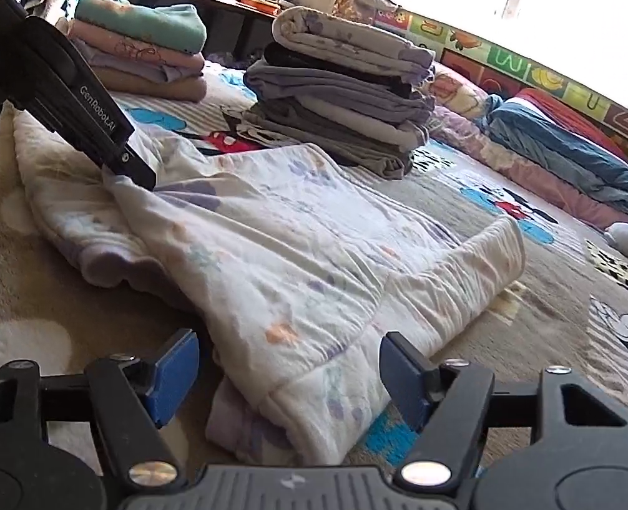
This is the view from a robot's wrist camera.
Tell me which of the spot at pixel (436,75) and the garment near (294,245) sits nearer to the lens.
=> The garment near (294,245) is nearer.
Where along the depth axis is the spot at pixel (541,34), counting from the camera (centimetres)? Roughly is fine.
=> 160cm or so.
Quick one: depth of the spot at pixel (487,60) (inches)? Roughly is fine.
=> Close to 64in.
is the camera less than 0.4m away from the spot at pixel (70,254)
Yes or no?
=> Yes.
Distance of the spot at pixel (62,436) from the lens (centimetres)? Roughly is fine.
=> The spot at pixel (62,436) sits about 13cm away.
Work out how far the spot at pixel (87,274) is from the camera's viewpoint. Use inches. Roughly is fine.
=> Roughly 8in from the viewpoint.
